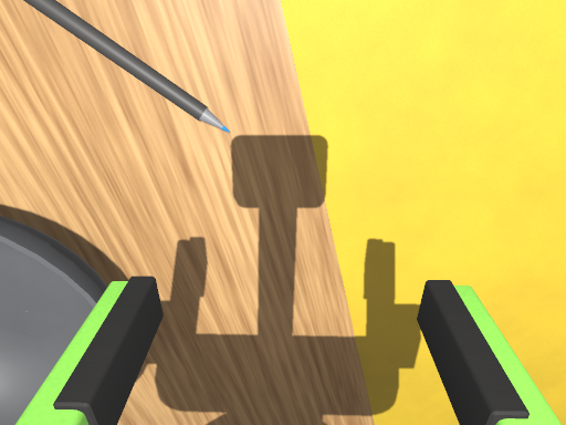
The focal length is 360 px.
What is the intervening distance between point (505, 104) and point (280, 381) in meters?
0.21

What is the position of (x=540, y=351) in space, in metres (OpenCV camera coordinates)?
(0.165, 0.089, 0.234)

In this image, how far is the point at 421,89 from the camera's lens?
0.533 ft

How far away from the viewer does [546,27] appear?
15.0cm

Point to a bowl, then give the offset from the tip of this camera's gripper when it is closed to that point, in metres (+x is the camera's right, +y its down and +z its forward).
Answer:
[38, 310], offset (-0.151, 0.034, 0.115)

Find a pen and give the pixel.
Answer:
[125, 60]

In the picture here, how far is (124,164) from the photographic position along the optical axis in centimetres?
18.2

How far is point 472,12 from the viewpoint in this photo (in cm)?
14.8

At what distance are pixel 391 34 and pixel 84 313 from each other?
226 millimetres

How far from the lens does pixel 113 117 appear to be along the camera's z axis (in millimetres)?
171

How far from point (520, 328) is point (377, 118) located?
0.537ft

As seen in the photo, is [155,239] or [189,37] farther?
[155,239]

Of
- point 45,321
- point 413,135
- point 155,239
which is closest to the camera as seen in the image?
point 413,135

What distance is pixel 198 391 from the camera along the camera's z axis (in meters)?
0.26

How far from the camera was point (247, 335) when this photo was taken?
233 mm

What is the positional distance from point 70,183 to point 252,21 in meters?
0.12

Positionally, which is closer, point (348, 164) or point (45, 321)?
point (348, 164)

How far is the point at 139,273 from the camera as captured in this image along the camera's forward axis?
0.21m

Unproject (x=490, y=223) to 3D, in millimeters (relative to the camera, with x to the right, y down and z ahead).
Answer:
(109, 6, 192)
